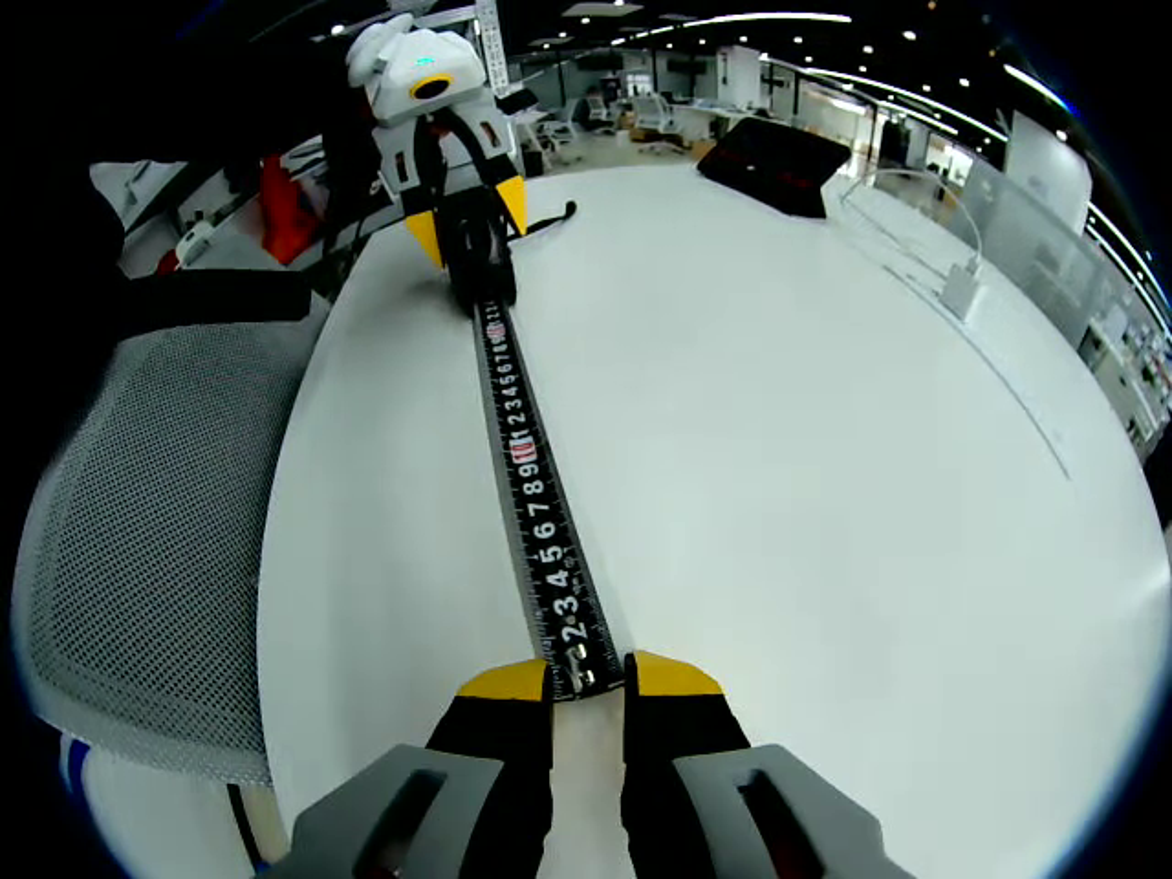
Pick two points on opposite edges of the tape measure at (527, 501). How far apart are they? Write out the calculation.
True size ~ 2.7 cm
Edges: (502, 510), (563, 490)
Size in pixels = sqrt((563 - 502)**2 + (510 - 490)**2) = 64 px
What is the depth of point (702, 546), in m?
0.149
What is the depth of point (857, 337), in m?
0.218
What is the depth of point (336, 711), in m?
0.115
